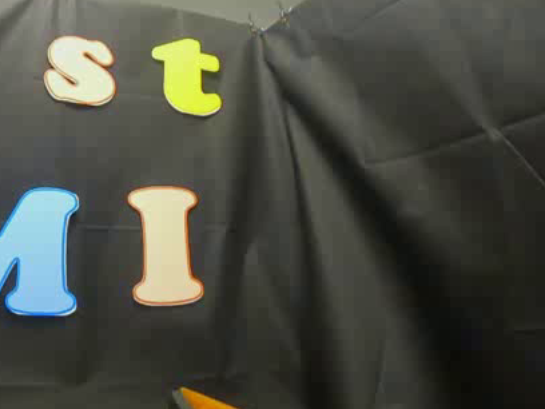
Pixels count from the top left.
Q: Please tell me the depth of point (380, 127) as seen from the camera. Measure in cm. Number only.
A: 99.5
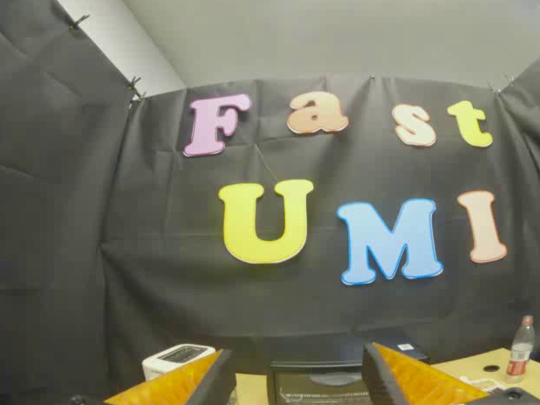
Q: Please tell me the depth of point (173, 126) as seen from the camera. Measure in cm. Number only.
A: 125.9
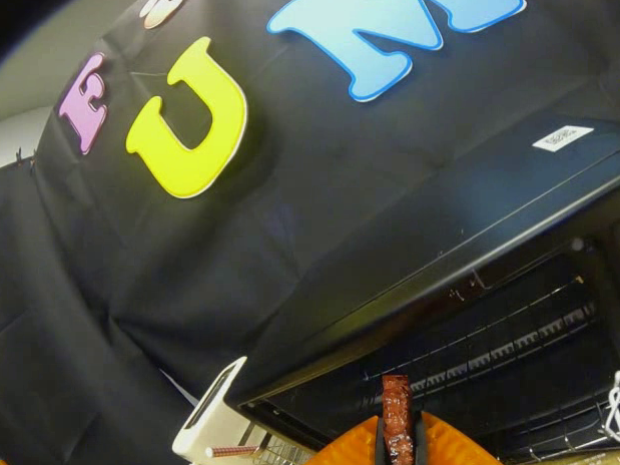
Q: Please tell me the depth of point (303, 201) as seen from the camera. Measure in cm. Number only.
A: 49.6
